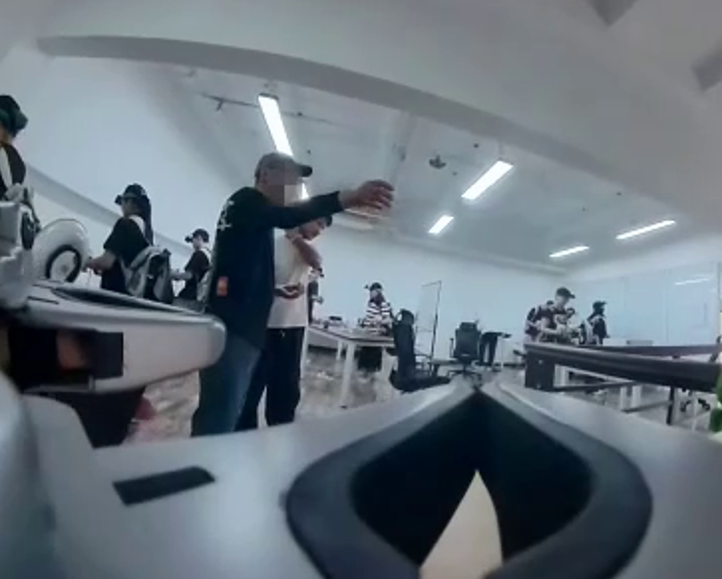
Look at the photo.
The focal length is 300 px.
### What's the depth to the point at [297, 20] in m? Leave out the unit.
1.30

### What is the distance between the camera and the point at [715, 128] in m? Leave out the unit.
1.33

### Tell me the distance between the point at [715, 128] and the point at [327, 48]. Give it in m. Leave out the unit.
3.78

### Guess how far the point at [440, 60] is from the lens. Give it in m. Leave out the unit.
1.29

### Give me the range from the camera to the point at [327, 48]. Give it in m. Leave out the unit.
1.29

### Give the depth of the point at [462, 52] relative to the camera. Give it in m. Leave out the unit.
1.29

